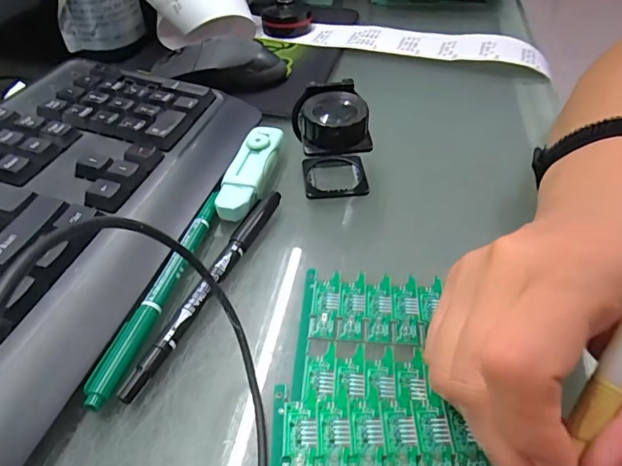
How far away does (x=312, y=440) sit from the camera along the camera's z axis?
176 millimetres

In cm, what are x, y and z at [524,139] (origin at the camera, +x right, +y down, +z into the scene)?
(19.2, -8.4, 40.5)

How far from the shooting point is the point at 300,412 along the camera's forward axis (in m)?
0.183

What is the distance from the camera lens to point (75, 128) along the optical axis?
0.288 meters

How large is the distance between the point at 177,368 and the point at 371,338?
89 millimetres

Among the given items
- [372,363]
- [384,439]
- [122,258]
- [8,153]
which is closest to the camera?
[384,439]

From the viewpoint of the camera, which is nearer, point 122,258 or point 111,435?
point 111,435

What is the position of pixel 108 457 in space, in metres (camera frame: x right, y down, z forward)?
(-0.079, 0.088, 0.177)

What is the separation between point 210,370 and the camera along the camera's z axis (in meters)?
0.201

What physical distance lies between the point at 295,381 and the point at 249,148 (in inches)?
6.38

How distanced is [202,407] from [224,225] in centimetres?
11.2

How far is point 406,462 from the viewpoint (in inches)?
6.64

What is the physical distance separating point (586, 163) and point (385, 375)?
14.3 cm

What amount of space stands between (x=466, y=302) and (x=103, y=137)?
24.4 cm

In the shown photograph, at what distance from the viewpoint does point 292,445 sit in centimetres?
17.4

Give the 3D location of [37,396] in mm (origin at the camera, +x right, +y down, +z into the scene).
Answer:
(-108, 65, 178)

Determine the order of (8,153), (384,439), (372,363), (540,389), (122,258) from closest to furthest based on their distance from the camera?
(540,389)
(384,439)
(372,363)
(122,258)
(8,153)

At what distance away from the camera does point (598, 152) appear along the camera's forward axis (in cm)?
22.5

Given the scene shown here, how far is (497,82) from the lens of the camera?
399 millimetres

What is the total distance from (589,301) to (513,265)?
26 millimetres

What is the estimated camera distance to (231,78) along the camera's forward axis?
37.4 cm

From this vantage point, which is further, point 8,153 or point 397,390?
point 8,153

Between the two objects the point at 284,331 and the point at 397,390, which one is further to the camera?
the point at 284,331
